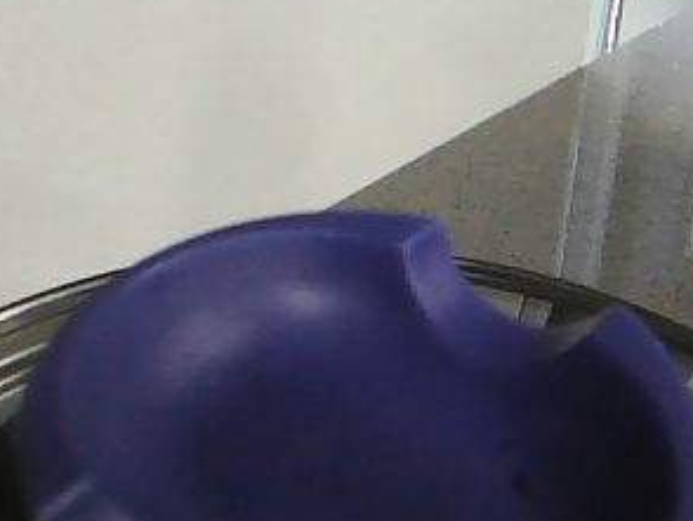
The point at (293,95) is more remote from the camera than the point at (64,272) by 2.9 inches.
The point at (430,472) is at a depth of 4.5 inches.
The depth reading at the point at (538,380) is 4.7 inches.
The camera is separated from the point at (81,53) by 17.5 inches.
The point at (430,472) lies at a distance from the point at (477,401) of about 0.4 inches.
